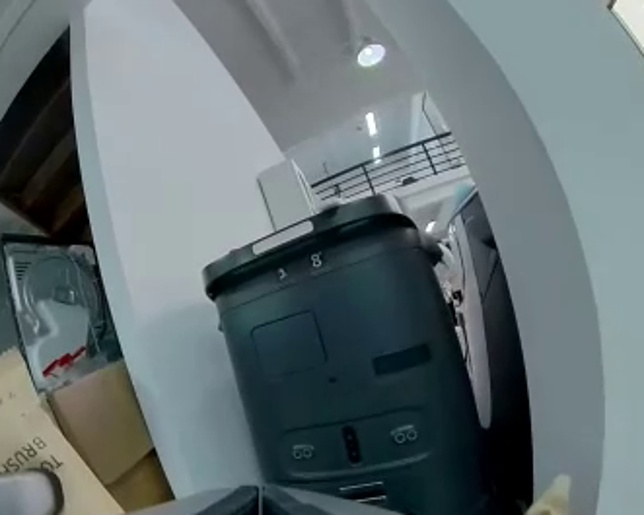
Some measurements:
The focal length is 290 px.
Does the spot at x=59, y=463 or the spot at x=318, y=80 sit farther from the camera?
the spot at x=318, y=80

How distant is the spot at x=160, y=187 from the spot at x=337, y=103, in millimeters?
5382 mm

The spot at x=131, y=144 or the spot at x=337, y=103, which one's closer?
the spot at x=131, y=144

